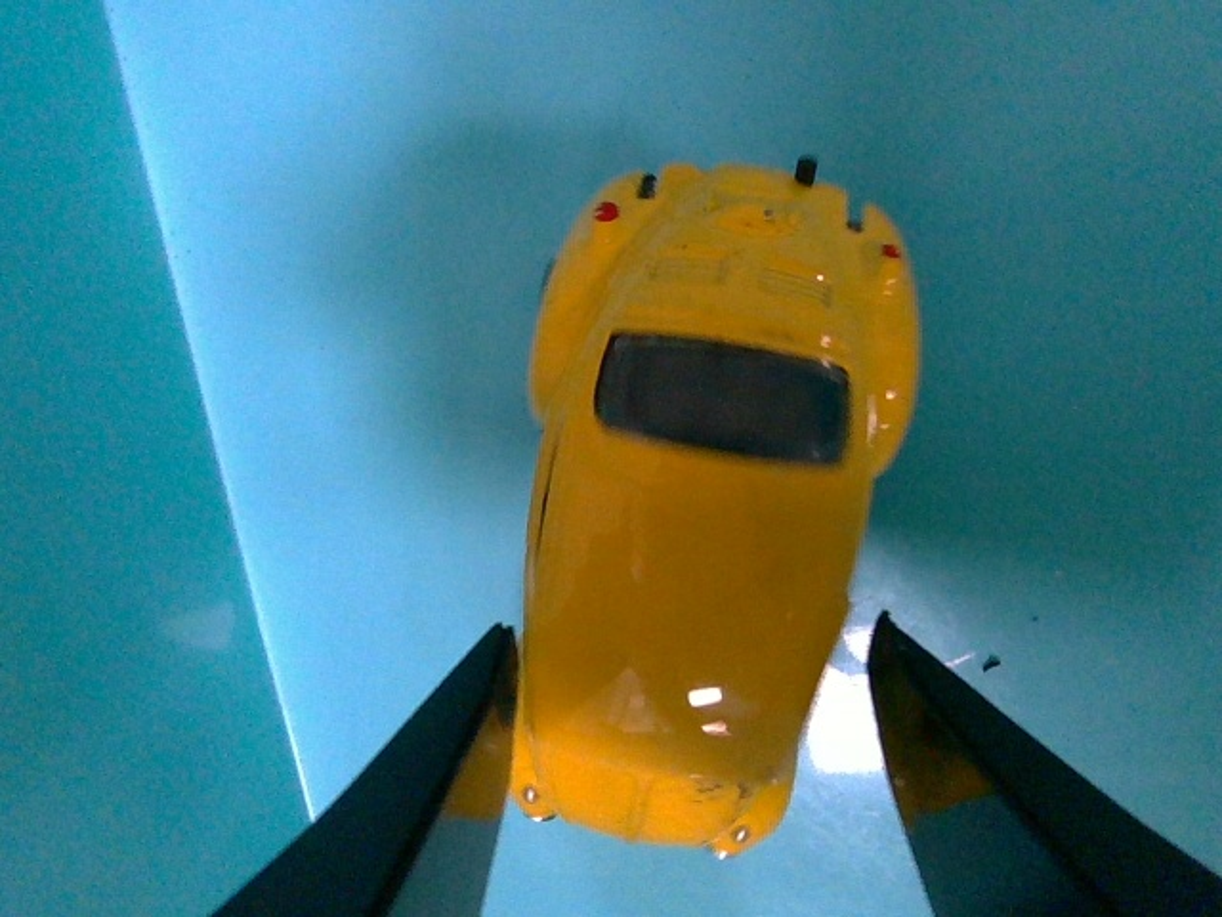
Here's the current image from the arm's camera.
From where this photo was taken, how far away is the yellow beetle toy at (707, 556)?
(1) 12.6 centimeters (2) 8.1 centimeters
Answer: 2
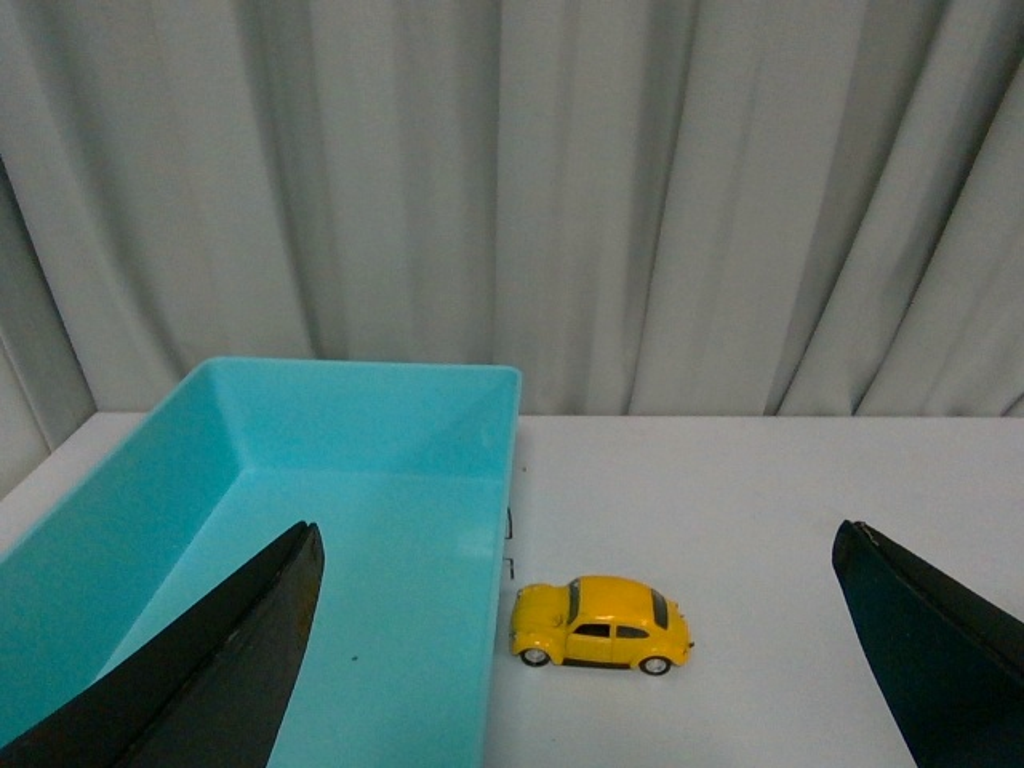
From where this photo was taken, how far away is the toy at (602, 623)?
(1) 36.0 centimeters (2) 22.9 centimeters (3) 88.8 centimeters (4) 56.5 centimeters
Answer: 1
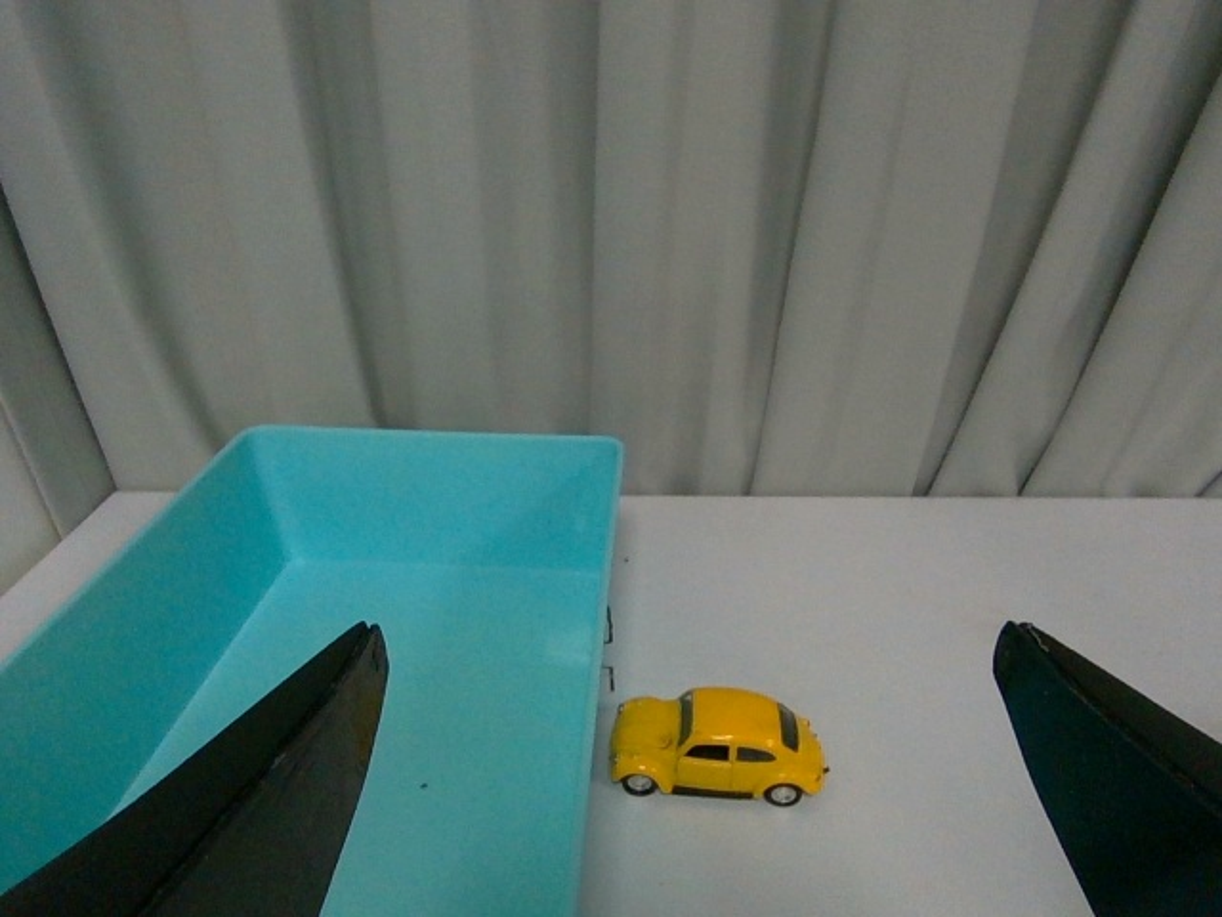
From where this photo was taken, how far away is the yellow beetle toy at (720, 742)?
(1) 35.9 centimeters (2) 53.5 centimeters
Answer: 1
